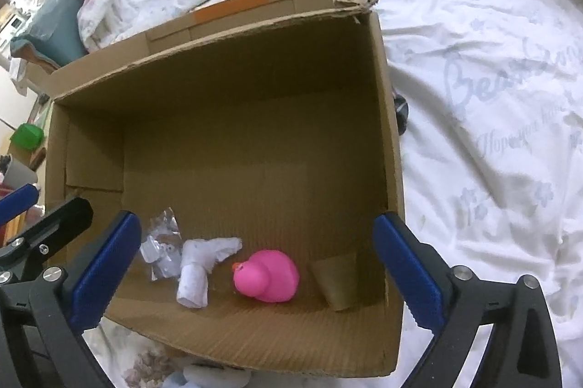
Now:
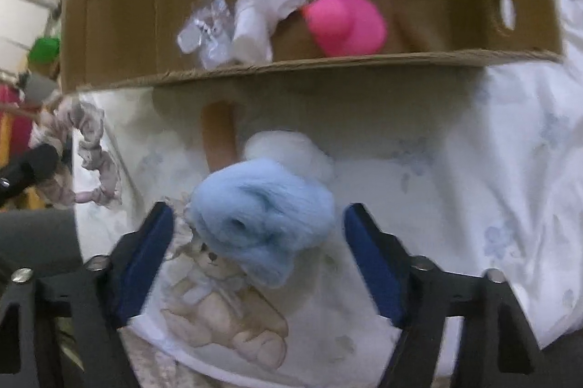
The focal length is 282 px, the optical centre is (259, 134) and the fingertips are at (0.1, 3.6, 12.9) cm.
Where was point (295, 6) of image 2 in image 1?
[230, 253]
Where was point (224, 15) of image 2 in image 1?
[177, 238]
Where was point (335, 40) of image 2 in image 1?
[254, 296]
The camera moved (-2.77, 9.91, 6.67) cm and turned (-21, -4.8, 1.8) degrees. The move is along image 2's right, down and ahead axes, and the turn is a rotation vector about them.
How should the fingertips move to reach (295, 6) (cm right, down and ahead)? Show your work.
Same point in image 1: (230, 253)
Lens distortion: too large to triangulate
Estimated depth ≈ 17.5 cm
Right of the camera ≈ 2.4 cm
Down from the camera ≈ -8.6 cm
Offset = (right, down, depth) − fingertips = (2.4, -8.6, 17.5) − (0.1, 3.6, 12.9) = (2.3, -12.2, 4.6) cm
Between the fingers? no
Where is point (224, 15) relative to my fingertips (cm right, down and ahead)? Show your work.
Same point in image 1: (177, 238)
Lens distortion: too large to triangulate
Estimated depth ≈ 21.0 cm
Right of the camera ≈ -2.8 cm
Down from the camera ≈ -9.5 cm
Offset = (right, down, depth) − fingertips = (-2.8, -9.5, 21.0) − (0.1, 3.6, 12.9) = (-2.9, -13.1, 8.1) cm
Between the fingers? no
